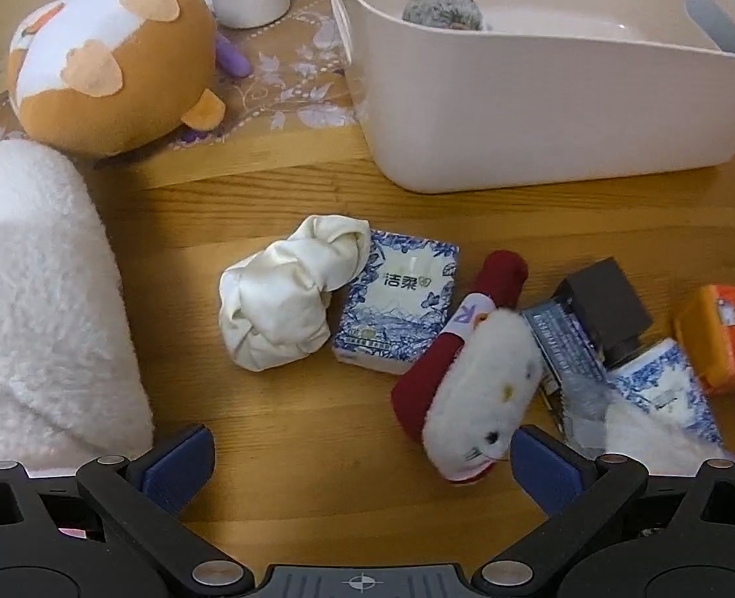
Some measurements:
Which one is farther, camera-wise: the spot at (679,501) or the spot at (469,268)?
the spot at (469,268)

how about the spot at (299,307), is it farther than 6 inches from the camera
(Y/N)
Y

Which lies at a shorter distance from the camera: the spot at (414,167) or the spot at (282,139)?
the spot at (414,167)

